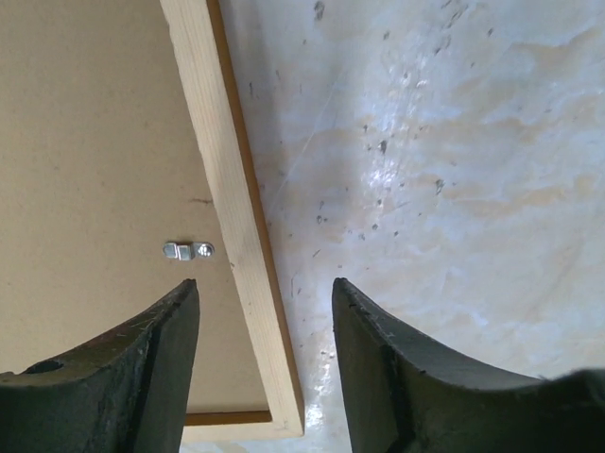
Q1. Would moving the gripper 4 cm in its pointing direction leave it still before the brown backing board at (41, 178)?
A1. Yes.

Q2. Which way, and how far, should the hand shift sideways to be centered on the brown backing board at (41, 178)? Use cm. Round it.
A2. left 10

